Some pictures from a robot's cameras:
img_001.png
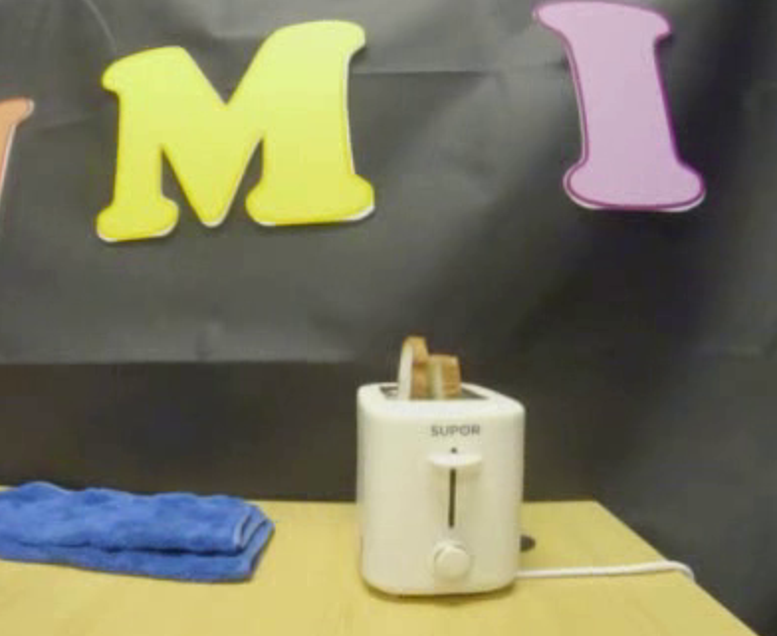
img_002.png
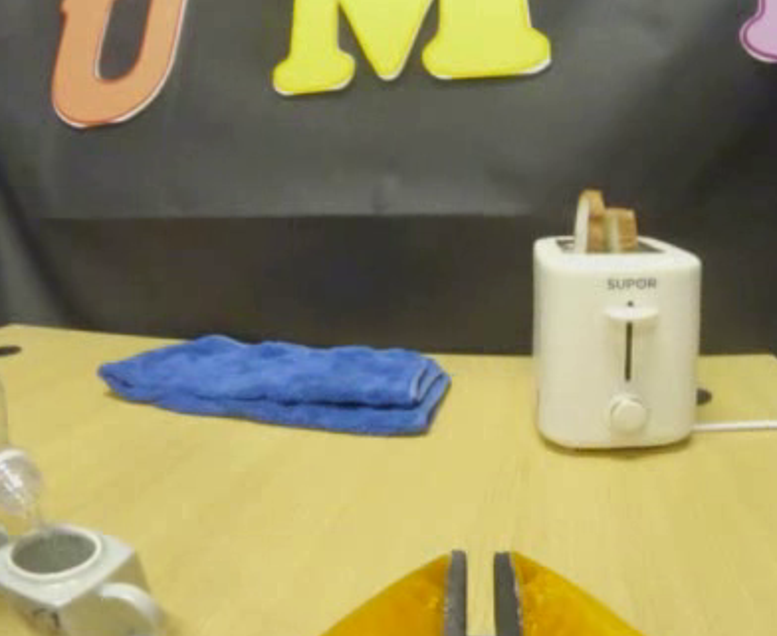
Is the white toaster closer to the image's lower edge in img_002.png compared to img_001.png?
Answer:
no
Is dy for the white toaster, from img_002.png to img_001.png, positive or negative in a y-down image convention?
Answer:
positive
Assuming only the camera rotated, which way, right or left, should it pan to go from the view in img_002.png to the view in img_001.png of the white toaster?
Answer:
right
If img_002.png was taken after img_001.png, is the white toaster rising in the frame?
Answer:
yes
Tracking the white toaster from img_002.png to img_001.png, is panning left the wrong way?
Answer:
no
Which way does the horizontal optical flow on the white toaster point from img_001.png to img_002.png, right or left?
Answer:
right
